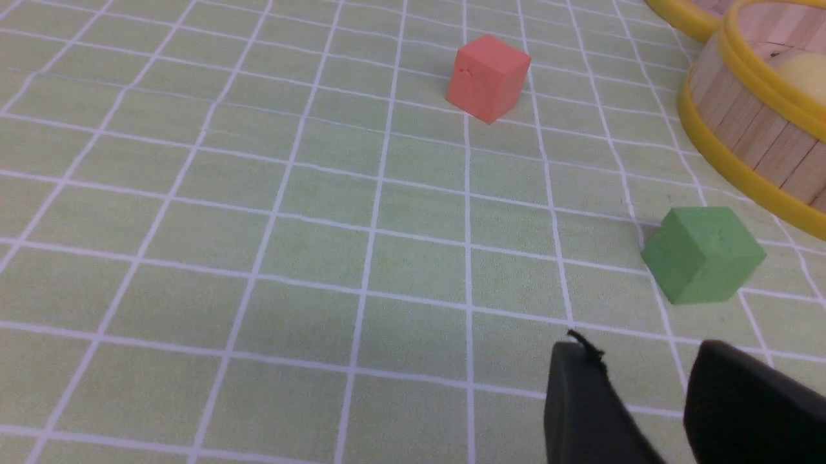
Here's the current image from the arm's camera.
### How wide must the gripper open to fit around the red cube?
50 mm

### How far is the red cube from me, looking through this camera?
347 mm

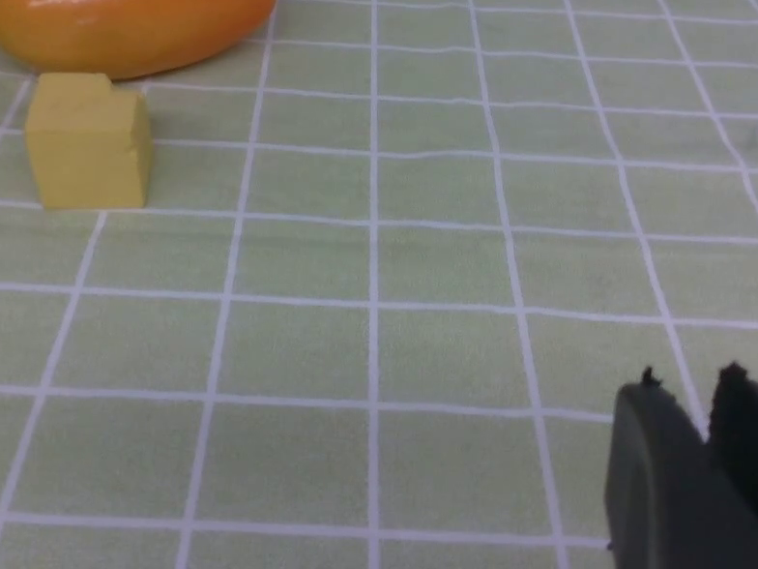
### How wide must the gripper open to fit around the yellow cube?
45 mm

### How far is the yellow cube from me, looking through this camera?
296 mm

